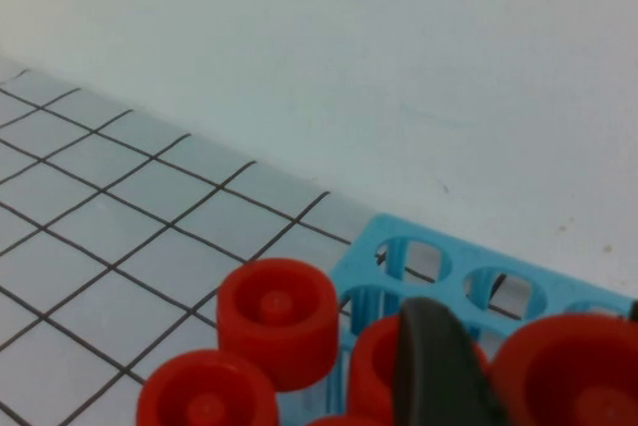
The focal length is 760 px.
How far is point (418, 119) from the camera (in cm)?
34.8
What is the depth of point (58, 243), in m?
0.365
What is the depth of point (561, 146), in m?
0.312
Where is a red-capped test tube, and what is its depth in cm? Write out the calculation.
Pixel: (205, 393)
Endpoints: (141, 394), (273, 394)
Size in pixels = 273 - 141 = 132 px
Real size ≈ 2.8 cm
Depth = focal length * real size / size in pixels = 760 * 2.8 / 132 = 16.1 cm
